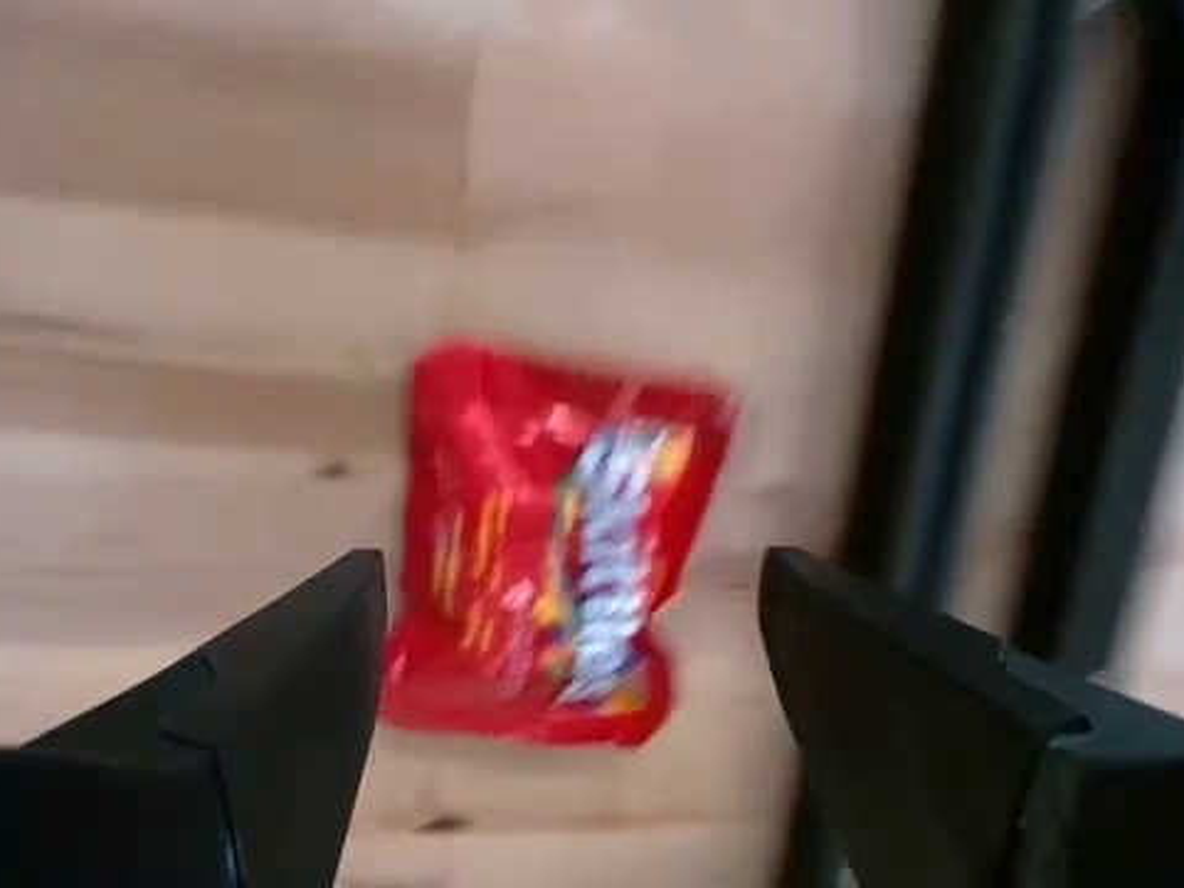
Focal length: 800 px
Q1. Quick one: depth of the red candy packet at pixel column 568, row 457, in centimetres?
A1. Close to 17.0 centimetres.

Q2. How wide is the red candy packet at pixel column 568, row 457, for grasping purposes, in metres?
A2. Looks like 0.061 metres.

